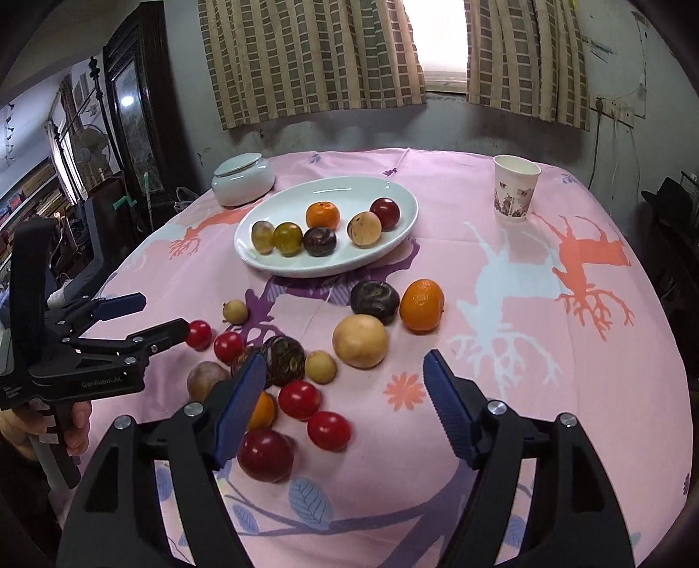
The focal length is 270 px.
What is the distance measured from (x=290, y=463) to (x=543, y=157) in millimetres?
1182

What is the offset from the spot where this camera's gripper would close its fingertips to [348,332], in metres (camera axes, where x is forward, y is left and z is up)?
(0.082, -0.001, -0.001)

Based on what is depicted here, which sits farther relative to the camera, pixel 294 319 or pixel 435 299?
pixel 294 319

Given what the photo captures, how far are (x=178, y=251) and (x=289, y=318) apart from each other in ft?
0.982

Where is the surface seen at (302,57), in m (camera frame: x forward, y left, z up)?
(0.724, 0.163, 0.850)

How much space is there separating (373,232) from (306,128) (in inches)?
38.51

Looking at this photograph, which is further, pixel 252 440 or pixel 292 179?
pixel 292 179

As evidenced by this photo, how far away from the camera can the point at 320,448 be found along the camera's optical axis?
0.163m

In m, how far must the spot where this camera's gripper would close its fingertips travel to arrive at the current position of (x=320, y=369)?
0.081

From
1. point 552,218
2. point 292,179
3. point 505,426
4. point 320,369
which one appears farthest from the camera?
point 292,179

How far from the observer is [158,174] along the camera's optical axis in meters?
1.156

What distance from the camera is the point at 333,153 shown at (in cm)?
62.0

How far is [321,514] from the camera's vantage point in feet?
0.432

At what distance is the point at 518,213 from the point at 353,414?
13.28 inches

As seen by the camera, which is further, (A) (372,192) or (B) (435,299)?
(A) (372,192)

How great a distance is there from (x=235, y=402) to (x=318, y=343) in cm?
15.8

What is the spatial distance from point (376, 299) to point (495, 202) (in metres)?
0.252

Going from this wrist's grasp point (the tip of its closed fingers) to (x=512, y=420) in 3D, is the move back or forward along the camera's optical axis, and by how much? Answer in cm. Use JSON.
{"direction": "back", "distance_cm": 6.4}

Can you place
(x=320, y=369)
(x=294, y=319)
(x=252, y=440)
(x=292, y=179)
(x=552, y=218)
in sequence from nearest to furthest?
(x=252, y=440) → (x=320, y=369) → (x=294, y=319) → (x=552, y=218) → (x=292, y=179)

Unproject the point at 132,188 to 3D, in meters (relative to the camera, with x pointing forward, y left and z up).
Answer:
(1.274, 1.421, 0.643)

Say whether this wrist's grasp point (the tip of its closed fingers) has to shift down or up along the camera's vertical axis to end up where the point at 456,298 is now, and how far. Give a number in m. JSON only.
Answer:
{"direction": "up", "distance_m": 0.024}

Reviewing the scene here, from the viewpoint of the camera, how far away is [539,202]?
351mm

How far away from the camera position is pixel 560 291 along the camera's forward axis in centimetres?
21.9

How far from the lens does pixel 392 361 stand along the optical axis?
21.6 centimetres

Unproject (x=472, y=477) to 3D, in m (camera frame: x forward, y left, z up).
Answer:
(0.133, -0.086, -0.131)

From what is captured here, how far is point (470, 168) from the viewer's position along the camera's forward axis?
460 mm

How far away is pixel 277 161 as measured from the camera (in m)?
0.656
